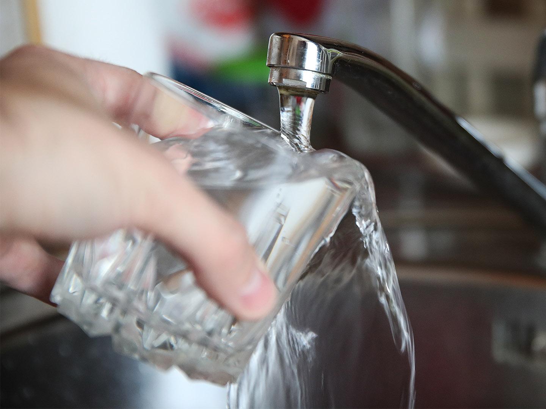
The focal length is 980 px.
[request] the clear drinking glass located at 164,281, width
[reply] Roughly 8.5 cm.
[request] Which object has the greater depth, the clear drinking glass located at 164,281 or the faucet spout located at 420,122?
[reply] It's the faucet spout.
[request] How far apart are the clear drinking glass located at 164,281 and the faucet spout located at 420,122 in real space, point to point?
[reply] Roughly 15.0 cm in a straight line.
